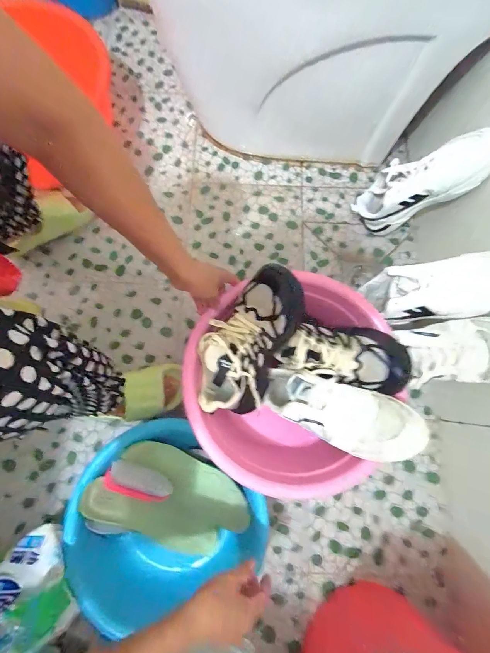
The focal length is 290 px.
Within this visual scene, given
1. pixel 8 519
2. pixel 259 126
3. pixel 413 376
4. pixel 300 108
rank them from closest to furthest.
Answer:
1. pixel 413 376
2. pixel 8 519
3. pixel 300 108
4. pixel 259 126

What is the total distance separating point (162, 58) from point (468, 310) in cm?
108.5

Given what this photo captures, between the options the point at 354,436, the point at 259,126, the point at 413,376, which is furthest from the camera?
the point at 259,126

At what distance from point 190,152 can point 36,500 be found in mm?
926

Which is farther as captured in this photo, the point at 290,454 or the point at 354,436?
the point at 290,454

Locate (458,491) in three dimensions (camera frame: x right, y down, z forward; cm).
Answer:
(44.5, 34.3, 59.3)

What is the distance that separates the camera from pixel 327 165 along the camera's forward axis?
80.3cm

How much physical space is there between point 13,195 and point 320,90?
66.2 cm

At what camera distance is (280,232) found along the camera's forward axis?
2.478 ft

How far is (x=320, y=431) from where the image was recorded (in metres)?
0.498

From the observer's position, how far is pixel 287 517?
0.591 m

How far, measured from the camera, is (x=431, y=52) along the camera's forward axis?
52.4 centimetres

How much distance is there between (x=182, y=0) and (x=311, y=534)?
1069 millimetres

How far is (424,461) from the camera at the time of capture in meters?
0.621

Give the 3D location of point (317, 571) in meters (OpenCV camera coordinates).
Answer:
(0.145, 0.491, 0.571)

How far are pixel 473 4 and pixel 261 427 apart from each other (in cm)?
84.4

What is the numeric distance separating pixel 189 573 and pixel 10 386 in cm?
54.2

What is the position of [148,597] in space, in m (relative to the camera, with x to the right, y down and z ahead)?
(-0.170, 0.476, 0.502)

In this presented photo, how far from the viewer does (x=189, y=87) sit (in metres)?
0.815

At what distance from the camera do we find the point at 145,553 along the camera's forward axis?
56.0 cm

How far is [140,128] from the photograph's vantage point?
0.819m

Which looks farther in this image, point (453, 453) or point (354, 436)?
point (453, 453)

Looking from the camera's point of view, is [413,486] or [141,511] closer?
[141,511]
